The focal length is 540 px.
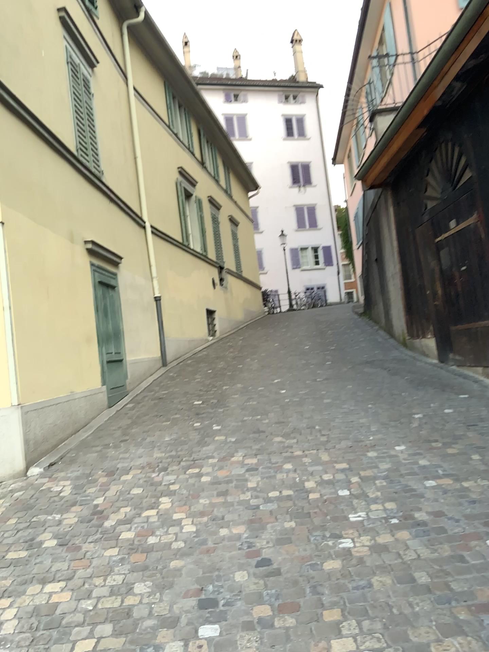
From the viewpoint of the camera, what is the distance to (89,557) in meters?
3.08

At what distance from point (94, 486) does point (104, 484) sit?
3.1 inches

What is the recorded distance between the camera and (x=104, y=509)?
3742 millimetres

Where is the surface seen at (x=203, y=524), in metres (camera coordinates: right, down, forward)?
(-0.26, 1.24, 3.38)

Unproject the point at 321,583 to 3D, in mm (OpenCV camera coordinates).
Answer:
(363, 1247, 2617)

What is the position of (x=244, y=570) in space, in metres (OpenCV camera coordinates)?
(-0.01, 1.27, 2.80)

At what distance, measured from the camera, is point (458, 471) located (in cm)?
381

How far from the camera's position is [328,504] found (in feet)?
11.5

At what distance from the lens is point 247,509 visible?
11.7 ft

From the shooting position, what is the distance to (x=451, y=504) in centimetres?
332

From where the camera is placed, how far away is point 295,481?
13.0ft

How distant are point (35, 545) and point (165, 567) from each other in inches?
37.0

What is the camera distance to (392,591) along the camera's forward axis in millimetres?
2498

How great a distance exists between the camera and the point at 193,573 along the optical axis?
2.83 meters
